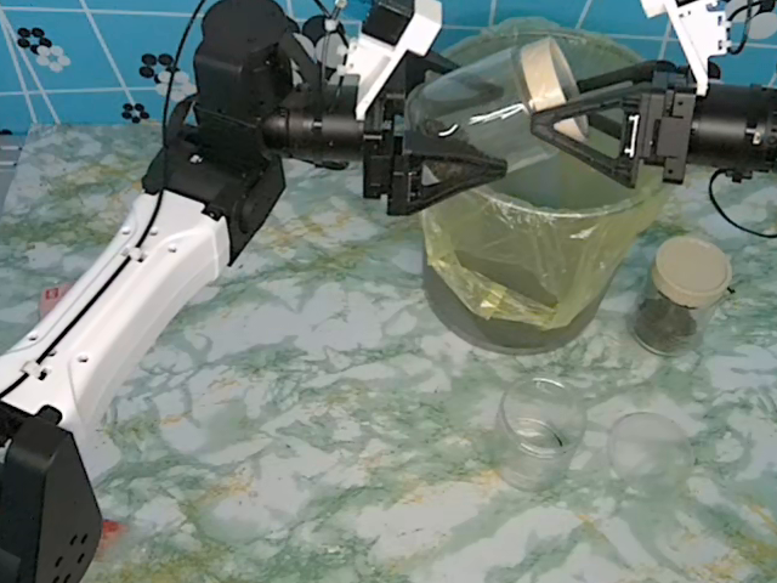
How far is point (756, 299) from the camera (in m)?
1.064
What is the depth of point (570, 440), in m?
0.942
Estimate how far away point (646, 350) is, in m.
1.017
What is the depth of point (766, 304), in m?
1.063
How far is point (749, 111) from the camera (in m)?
0.579
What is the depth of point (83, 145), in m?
1.228
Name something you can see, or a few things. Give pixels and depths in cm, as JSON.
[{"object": "clear plastic tea jar", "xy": [540, 418], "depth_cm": 96.1}]
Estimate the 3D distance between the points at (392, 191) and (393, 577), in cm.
43.6
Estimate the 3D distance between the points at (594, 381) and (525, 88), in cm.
49.8
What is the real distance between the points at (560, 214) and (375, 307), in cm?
33.4
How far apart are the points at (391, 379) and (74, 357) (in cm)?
54.9
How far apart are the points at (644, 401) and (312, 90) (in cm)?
55.9
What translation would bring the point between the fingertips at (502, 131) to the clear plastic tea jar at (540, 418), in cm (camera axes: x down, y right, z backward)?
27.8, 9.2, -30.4
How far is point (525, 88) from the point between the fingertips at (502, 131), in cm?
5.8
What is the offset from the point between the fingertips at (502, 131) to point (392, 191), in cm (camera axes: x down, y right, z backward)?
4.5, -8.2, 3.5
